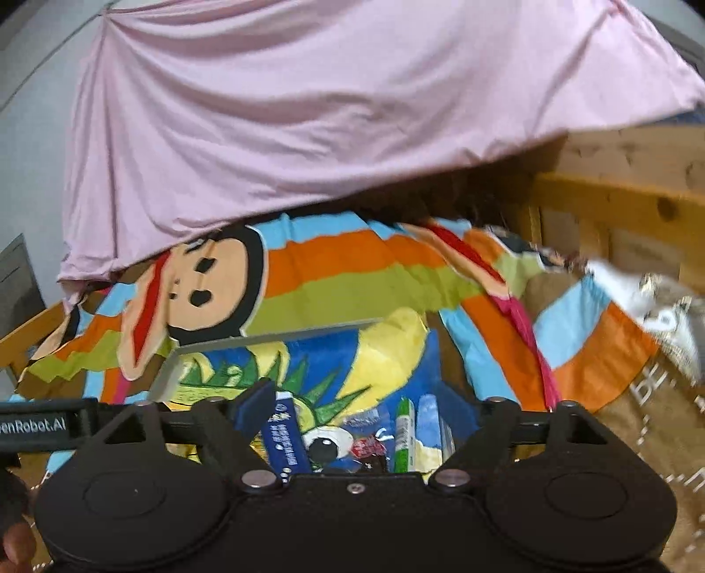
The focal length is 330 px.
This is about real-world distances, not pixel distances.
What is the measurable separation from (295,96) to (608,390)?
0.597m

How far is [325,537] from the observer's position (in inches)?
1.65

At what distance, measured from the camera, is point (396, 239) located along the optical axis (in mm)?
502

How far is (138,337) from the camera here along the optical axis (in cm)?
44.9

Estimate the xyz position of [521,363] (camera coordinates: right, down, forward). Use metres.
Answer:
(0.162, 0.058, 0.293)

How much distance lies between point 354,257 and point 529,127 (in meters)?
0.337

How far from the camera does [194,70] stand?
540mm

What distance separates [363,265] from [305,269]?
0.276ft

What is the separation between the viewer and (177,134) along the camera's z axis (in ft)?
2.018

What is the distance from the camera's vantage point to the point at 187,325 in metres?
0.463

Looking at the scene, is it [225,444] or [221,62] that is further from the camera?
[221,62]

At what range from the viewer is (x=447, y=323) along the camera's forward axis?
38.9 centimetres

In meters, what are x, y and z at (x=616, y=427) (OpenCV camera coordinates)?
(0.199, 0.094, 0.180)

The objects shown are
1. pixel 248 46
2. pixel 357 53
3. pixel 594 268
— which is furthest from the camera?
pixel 248 46

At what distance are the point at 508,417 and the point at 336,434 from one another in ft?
0.817

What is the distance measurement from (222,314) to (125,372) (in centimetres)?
18.7

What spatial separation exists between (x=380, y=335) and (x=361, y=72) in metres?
0.414

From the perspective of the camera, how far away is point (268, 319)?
0.443m

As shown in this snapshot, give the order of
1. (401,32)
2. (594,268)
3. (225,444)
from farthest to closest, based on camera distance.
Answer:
(401,32), (594,268), (225,444)

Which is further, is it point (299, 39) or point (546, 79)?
point (299, 39)

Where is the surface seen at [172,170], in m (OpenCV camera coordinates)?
(-0.424, -0.309, 0.630)

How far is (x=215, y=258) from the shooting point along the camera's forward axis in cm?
53.3

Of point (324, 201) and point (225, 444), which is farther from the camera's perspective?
point (324, 201)
